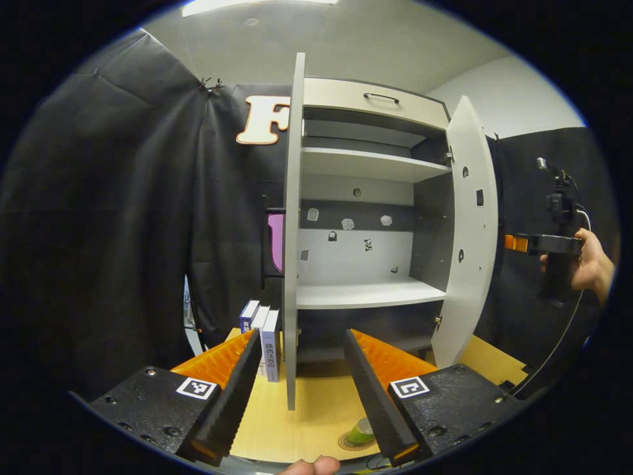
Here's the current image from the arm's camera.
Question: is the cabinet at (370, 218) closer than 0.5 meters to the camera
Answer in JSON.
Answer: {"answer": false}

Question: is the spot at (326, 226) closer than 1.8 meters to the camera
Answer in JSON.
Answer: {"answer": true}

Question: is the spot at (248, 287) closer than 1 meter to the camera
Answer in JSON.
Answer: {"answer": true}

